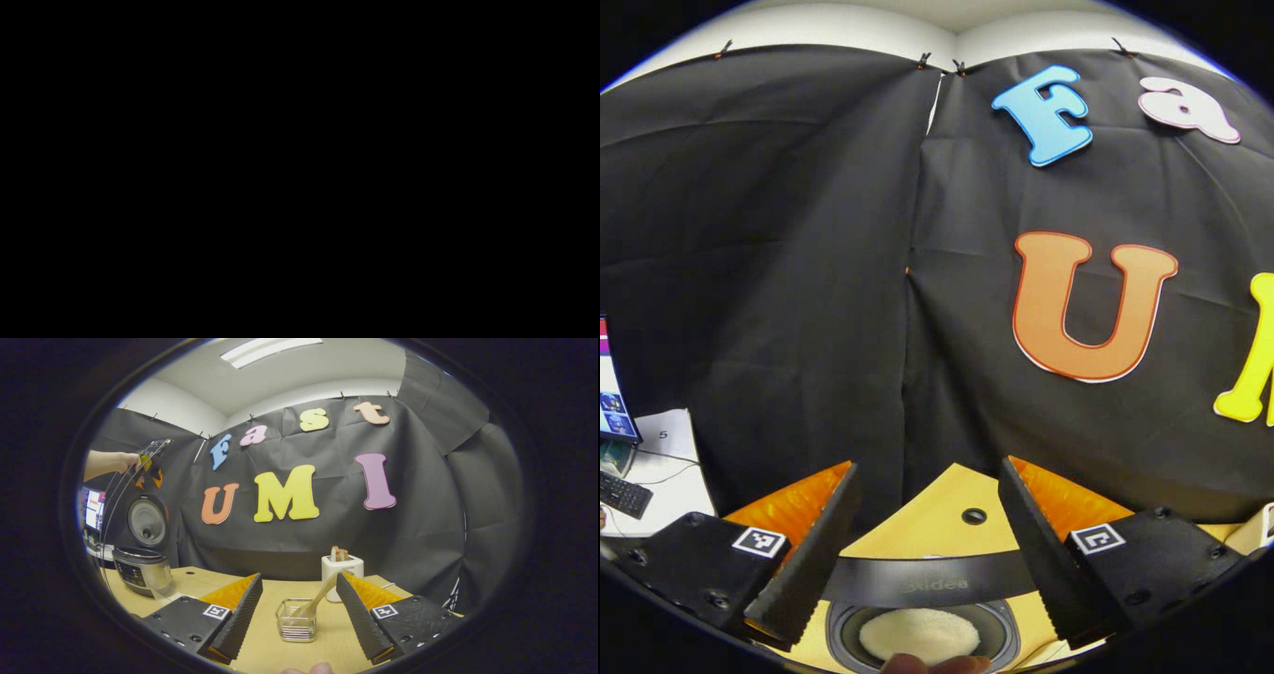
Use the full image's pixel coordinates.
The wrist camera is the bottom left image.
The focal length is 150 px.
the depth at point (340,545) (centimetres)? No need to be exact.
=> 65 cm.
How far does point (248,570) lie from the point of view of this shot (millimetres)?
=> 778 mm.
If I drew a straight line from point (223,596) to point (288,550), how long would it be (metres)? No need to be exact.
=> 0.64 m.
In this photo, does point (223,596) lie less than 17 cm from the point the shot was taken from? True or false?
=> True.
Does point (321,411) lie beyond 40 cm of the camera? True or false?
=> True.
